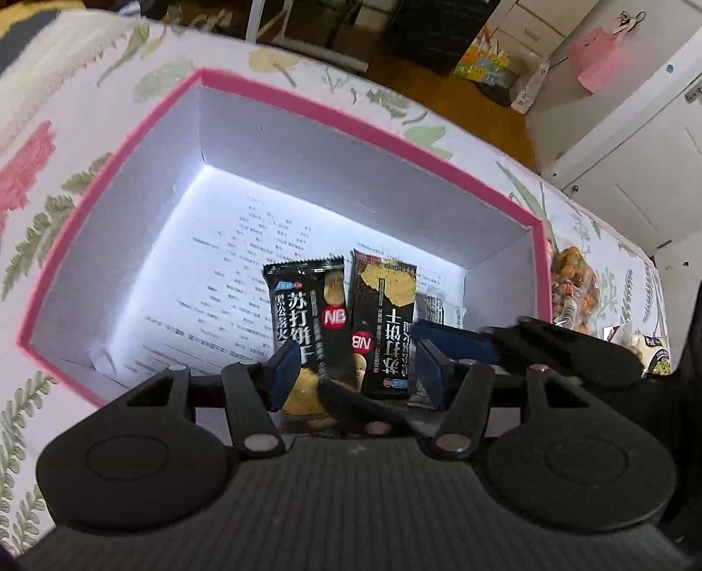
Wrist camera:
Operator: Work out how far the surface at [538, 291] is from the camera's viewpoint. [mm]
Robot: Approximately 211 mm
Operator: What's the depth to the pink box at [367, 129] (mm)?
Robot: Approximately 200 mm
Operator: what is distance of the soda cracker packet at [307, 316] to the camera
[mm]
Robot: Approximately 236 mm
Operator: Work out how far the surface at [391, 467] is from the camera's viewpoint. [mm]
Robot: Approximately 54 mm
Operator: Say the depth of the surface at [388, 374]. [mm]
Robot: Approximately 238 mm
Operator: Give me the depth of the surface at [469, 42]. [mm]
Robot: Approximately 1100 mm
Operator: Which sits closer to the camera, the surface at [84, 212] or the surface at [420, 306], in this frame?
Robot: The surface at [84, 212]
